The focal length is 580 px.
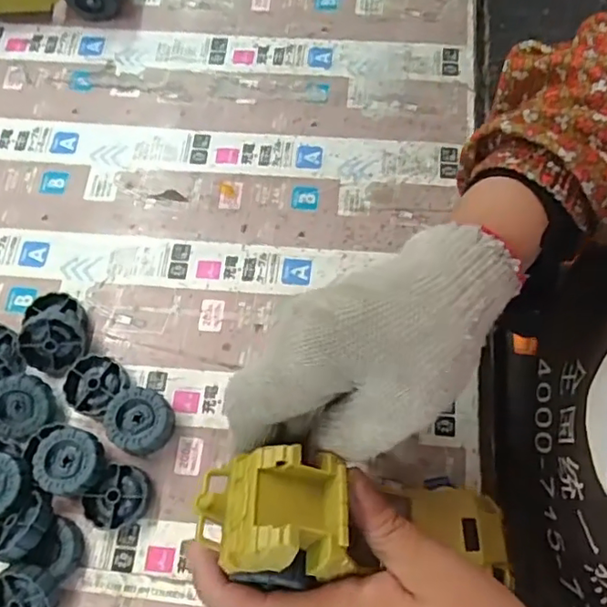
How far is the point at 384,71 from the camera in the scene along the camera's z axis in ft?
1.508

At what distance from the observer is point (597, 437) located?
0.292m

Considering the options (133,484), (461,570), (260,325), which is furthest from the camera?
(260,325)

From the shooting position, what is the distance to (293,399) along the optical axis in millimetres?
263

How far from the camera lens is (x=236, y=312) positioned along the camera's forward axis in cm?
40.5

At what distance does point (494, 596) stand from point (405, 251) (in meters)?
0.165

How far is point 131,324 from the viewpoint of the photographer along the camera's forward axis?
1.331 ft

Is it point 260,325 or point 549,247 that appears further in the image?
point 260,325

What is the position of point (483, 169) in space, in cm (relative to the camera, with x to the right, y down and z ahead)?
(9.7, -7.2, 31.0)

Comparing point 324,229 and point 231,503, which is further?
point 324,229

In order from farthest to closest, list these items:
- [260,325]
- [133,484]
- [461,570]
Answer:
[260,325]
[133,484]
[461,570]

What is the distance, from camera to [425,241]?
0.281m

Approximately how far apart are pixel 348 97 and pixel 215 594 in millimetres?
361

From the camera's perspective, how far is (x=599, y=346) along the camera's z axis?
0.305m

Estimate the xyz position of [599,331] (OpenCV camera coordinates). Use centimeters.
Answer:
(16.3, 1.5, 31.2)

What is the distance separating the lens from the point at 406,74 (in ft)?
1.503

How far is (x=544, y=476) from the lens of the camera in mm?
351

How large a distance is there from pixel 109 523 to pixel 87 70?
349 mm

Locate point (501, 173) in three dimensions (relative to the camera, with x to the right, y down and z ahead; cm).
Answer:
(10.3, -6.7, 29.6)

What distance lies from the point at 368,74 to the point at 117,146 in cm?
20.4

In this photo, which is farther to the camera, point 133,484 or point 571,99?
point 133,484

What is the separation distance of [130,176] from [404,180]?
0.206 meters

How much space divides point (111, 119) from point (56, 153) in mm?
49
